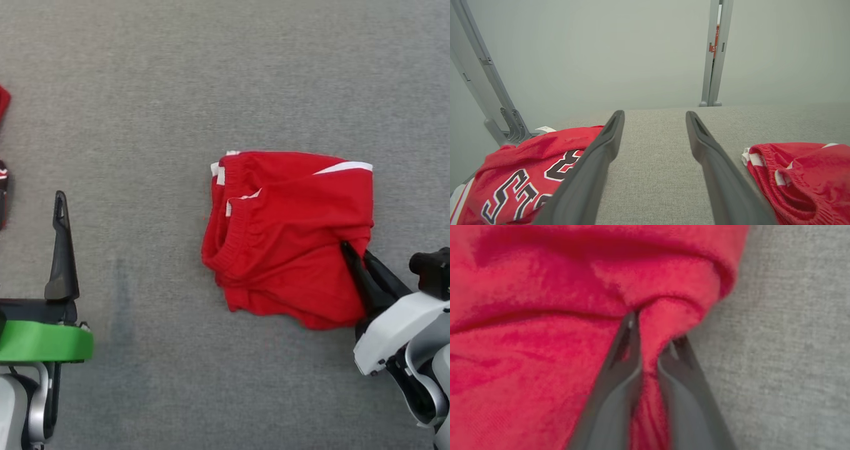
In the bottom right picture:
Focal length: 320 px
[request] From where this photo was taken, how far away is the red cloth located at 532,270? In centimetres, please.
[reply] 10.7 cm
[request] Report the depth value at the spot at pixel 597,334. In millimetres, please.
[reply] 112 mm
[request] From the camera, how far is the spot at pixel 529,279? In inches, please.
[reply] 4.3 in
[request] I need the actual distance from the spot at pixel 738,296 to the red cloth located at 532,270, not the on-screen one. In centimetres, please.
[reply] 7.3 cm
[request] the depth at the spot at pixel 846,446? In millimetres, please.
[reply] 88 mm
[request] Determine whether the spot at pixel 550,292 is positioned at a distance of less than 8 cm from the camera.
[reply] no
